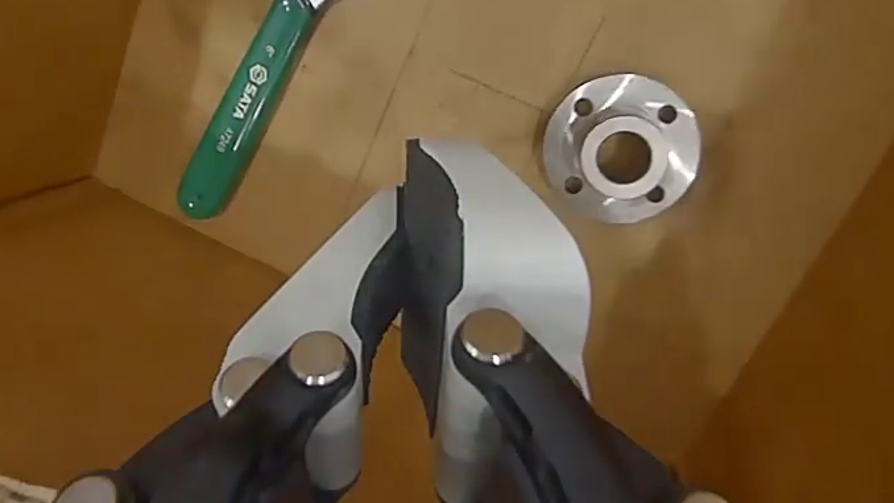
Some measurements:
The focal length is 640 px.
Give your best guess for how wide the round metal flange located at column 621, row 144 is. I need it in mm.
56 mm
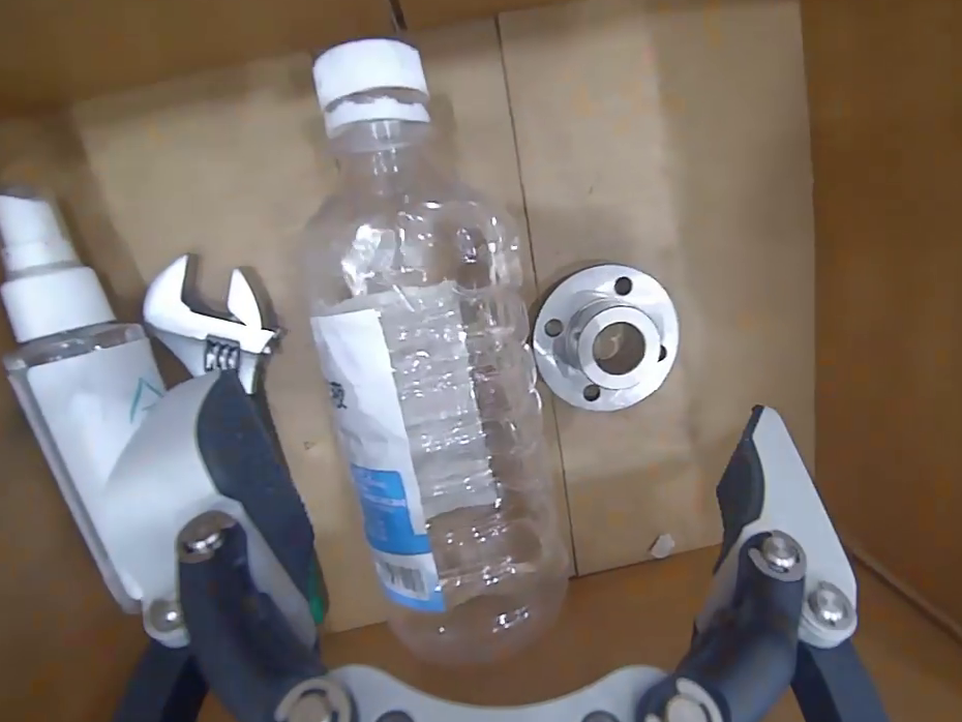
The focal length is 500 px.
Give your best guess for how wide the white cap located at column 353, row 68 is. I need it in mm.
20 mm
